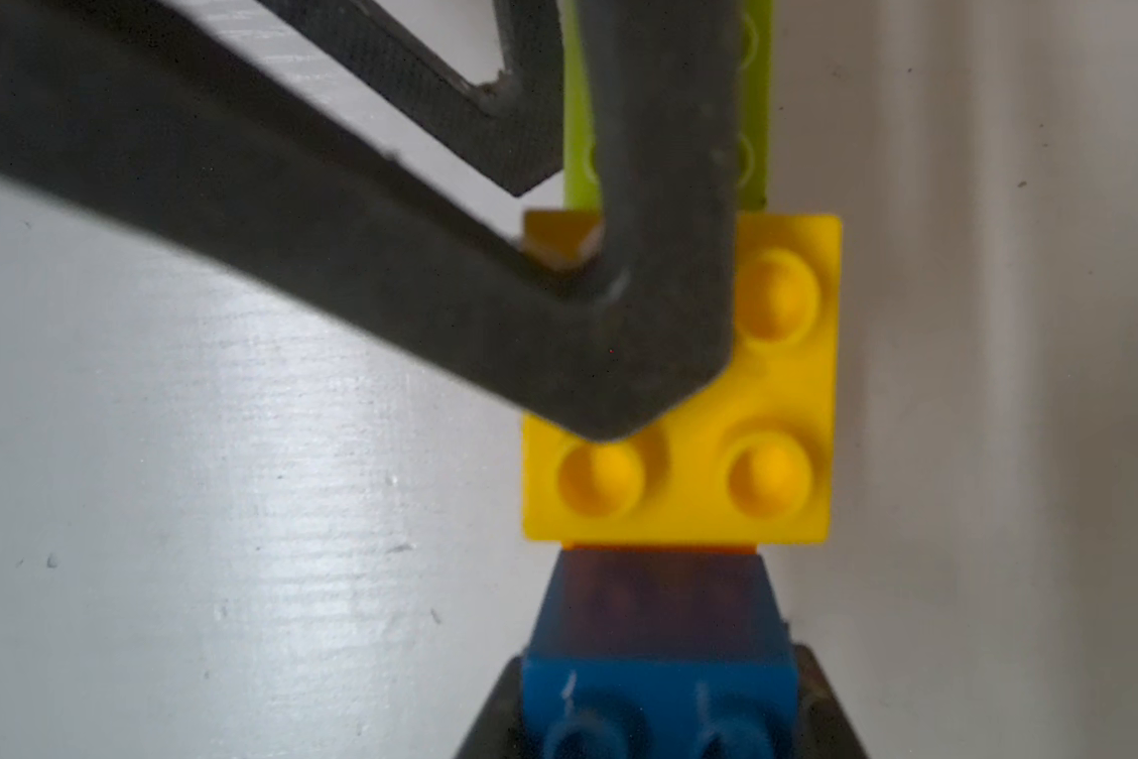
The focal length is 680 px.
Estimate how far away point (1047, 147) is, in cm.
16.9
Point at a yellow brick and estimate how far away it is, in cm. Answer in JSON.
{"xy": [719, 478], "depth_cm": 7.1}
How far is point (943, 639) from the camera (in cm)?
17.9
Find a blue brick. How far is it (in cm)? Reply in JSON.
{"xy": [658, 666], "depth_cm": 7.4}
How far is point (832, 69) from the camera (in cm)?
16.4
